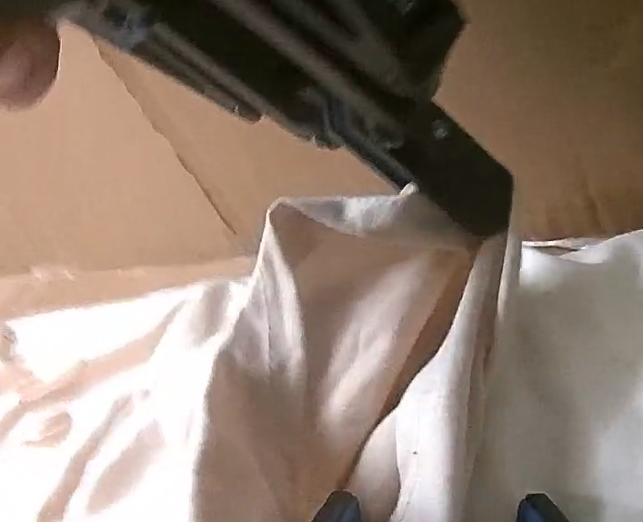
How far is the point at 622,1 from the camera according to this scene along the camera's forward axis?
0.629ft

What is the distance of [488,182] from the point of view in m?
0.190

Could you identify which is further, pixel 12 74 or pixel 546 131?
pixel 546 131

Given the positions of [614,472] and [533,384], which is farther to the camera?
[533,384]

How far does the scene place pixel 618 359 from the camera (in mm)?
169

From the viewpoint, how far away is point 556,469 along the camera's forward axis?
153 millimetres

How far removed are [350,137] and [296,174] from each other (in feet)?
0.501

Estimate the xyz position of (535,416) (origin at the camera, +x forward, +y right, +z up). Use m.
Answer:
(0.166, 0.054, -0.040)

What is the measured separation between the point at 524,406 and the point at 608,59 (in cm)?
12.2

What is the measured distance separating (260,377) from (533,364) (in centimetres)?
7.3

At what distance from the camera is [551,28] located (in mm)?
210

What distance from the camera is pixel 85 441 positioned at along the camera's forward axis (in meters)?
0.229

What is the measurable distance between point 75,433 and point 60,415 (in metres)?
0.018

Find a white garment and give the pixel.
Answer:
(313, 370)

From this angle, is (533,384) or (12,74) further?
(533,384)

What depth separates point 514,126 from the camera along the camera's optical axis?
246 mm

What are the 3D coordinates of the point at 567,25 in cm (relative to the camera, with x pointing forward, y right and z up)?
(20.6, 7.8, 8.0)

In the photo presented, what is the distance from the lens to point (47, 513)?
210mm

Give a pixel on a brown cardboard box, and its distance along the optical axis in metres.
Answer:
[586, 6], 0.198 metres
